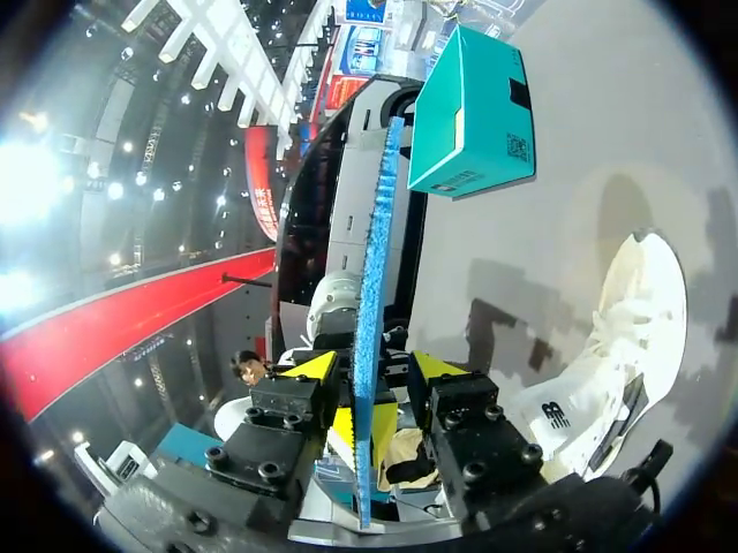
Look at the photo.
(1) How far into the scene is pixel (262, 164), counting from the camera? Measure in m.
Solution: I'd estimate 5.405 m.
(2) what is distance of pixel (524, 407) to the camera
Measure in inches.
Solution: Depth: 4.1 in.
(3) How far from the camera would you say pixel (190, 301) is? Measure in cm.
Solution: 456.0 cm or so.
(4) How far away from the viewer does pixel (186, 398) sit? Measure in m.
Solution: Looks like 4.111 m.
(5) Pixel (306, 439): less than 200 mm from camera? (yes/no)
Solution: yes
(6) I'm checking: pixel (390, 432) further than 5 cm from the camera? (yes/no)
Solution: yes
